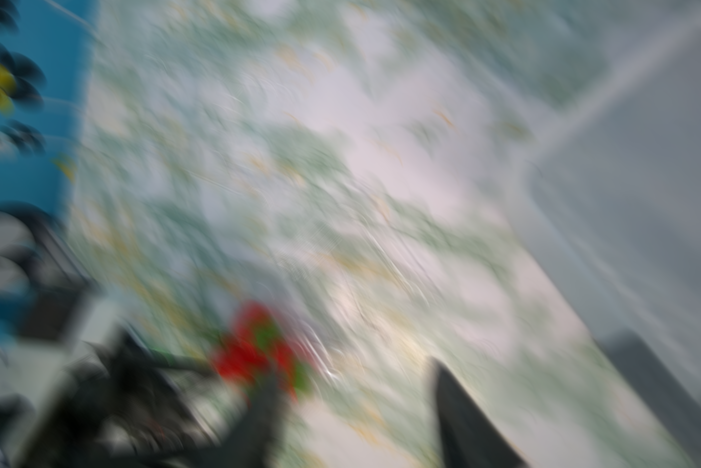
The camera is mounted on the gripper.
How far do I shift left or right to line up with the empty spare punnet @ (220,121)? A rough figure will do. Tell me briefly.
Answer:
Best guess: 0.13 m left.
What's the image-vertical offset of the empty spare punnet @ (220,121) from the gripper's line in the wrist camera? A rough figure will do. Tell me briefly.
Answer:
Jog 0.06 m up.
